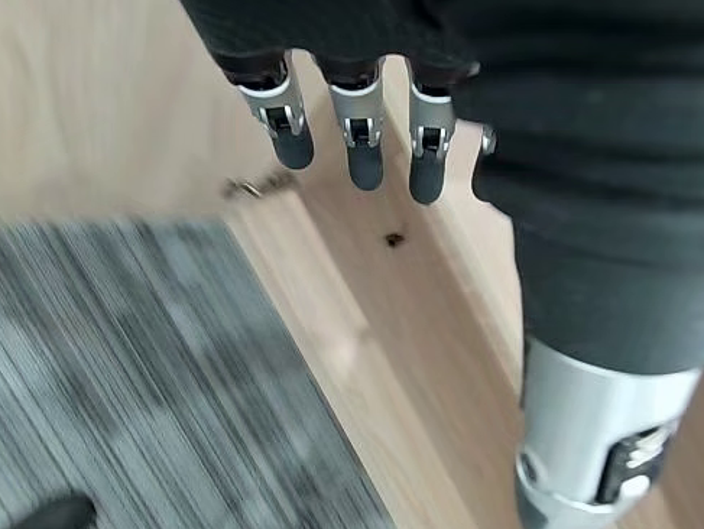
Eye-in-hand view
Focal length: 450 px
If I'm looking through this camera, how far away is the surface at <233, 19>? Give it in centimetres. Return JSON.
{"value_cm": 8.1}
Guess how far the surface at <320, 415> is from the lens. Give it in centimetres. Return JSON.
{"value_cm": 77.2}
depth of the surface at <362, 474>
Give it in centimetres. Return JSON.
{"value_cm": 78.1}
